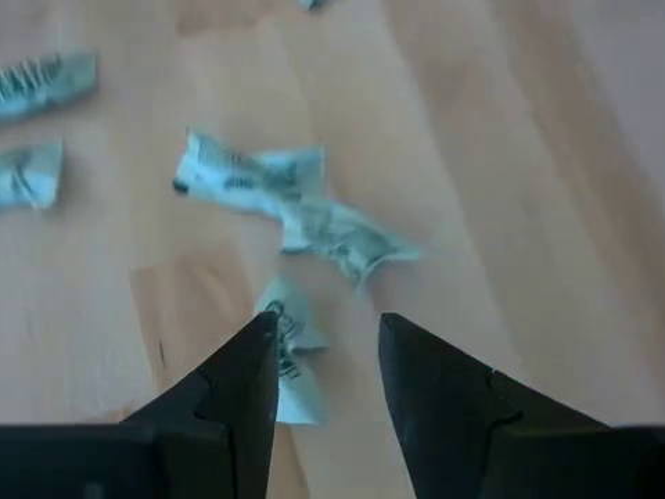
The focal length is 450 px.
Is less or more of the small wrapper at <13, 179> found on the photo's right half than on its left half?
less
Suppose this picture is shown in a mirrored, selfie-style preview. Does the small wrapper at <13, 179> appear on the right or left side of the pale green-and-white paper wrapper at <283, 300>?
right
